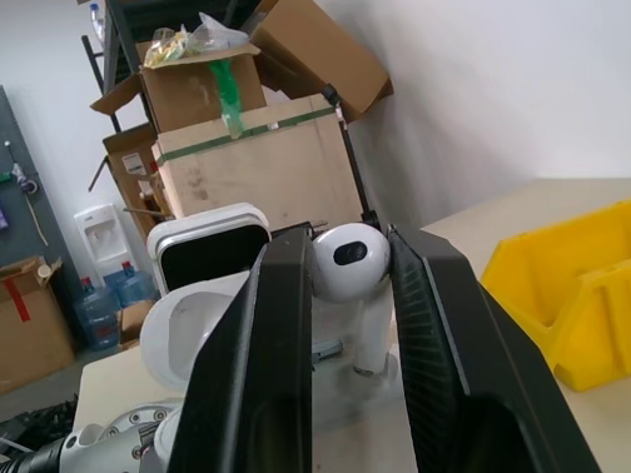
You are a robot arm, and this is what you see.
> Judging by depth only, is the surface at [604, 391] nearer to the viewer than the surface at [286, 255]?
no
> At what distance from the camera does the surface at [268, 275] appear in mm?
75
> Need the farther of the surface at [602, 378] and the surface at [384, 289] from the camera.
surface at [602, 378]
> How far from the camera would you say the surface at [164, 283] is in mm?
187
> please estimate depth for the surface at [172, 148]
Use mm.
997
